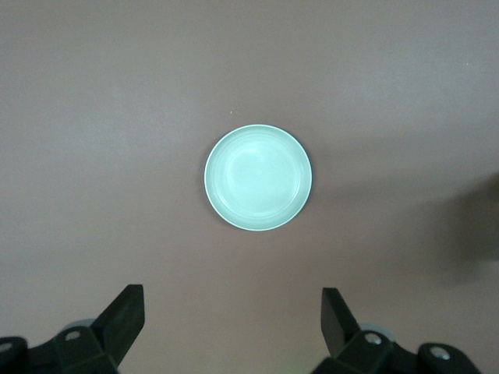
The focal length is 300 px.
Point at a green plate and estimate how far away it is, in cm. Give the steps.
Pixel: (259, 171)
Edges: (204, 177), (311, 177)
Apparent size = 311 − 204 = 107 px
True size ≈ 18.6 cm
Distance from the camera = focal length × true size / apparent size = 300 × 18.6 / 107 = 52.1 cm
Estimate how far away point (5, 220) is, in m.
0.551
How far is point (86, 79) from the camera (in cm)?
52.0
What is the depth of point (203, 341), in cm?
59.5
